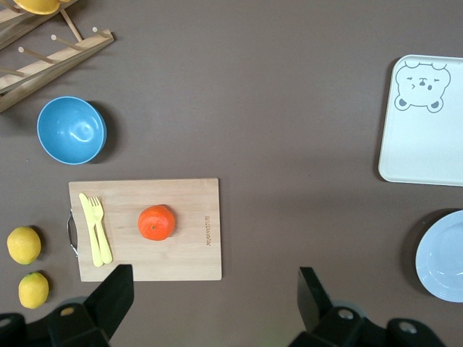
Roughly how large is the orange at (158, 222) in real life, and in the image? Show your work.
True size ≈ 7.6 cm
Edges: (137, 222), (175, 222)
Apparent size = 175 − 137 = 38 px
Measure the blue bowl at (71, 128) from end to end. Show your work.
True size ≈ 13.6 cm
Edges: (47, 153), (93, 107)
Apparent size = √((93 − 47)² + (153 − 107)²) = 65 px
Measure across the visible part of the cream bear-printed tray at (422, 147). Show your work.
True size ≈ 27.0 cm
Edges: (420, 183), (427, 56)
Apparent size = √((427 − 420)² + (183 − 56)²) = 127 px
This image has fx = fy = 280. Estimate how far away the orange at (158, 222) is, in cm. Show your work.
Distance from the camera = focal length × true size ÷ apparent size = 280 × 7.6 ÷ 38 = 56.0 cm
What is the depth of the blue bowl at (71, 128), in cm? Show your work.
Distance from the camera = focal length × true size ÷ apparent size = 280 × 13.6 ÷ 65 = 58.6 cm
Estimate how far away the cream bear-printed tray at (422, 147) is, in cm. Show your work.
Distance from the camera = focal length × true size ÷ apparent size = 280 × 27.0 ÷ 127 = 59.5 cm
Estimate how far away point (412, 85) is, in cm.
58.9
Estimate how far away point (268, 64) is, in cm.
58.6
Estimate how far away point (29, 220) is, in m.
0.640
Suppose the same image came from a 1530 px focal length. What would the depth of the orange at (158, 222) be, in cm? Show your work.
Distance from the camera = focal length × true size ÷ apparent size = 1530 × 7.6 ÷ 38 = 306.0 cm
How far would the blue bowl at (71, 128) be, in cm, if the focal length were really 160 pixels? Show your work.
Distance from the camera = focal length × true size ÷ apparent size = 160 × 13.6 ÷ 65 = 33.5 cm
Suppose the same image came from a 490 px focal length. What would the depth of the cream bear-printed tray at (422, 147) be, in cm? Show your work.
Distance from the camera = focal length × true size ÷ apparent size = 490 × 27.0 ÷ 127 = 104.2 cm
